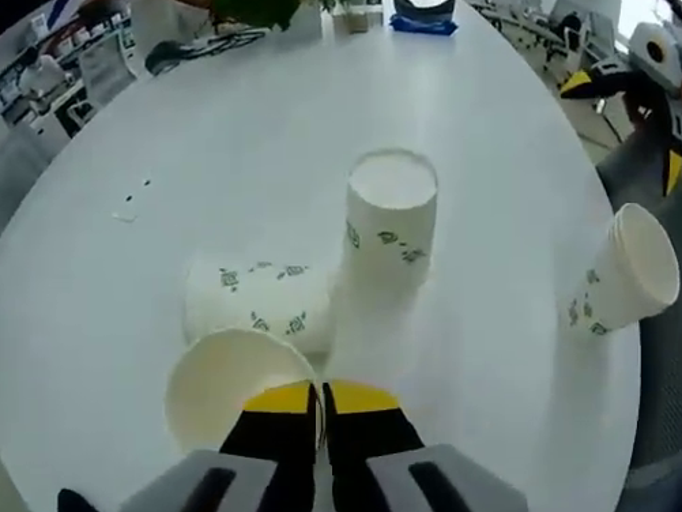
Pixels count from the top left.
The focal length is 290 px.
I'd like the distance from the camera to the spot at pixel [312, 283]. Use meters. 0.161 meters
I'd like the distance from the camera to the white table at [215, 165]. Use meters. 0.319 meters
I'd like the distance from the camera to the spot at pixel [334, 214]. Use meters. 0.259 meters
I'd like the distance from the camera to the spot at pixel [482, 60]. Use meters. 0.456 meters
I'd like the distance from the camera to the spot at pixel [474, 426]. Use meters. 0.156 meters
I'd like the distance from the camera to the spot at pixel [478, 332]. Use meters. 0.191 meters
